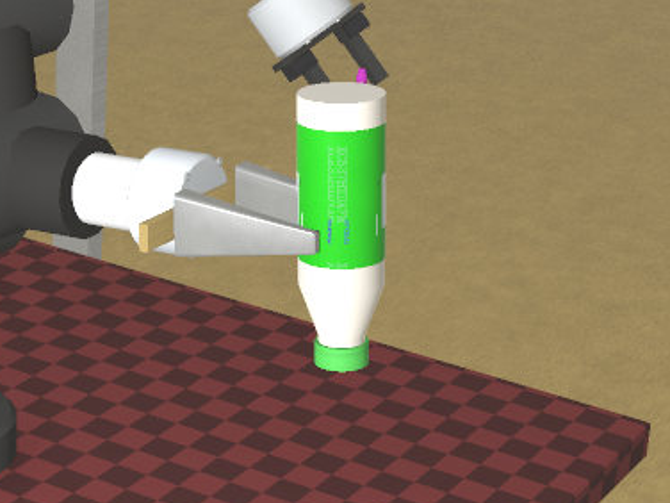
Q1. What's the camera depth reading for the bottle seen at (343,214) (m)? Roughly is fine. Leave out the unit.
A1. 1.2

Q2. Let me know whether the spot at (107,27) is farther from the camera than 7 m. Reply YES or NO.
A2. NO

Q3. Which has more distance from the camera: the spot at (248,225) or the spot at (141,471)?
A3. spot at (141,471)

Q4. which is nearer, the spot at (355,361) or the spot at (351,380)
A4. spot at (355,361)

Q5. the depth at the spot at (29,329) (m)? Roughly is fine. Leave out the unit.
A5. 1.7

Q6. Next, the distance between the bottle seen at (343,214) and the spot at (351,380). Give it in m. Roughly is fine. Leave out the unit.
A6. 0.5

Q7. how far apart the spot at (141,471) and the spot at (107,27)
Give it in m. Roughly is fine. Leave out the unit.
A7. 1.5

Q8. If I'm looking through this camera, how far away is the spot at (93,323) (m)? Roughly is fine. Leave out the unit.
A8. 1.7

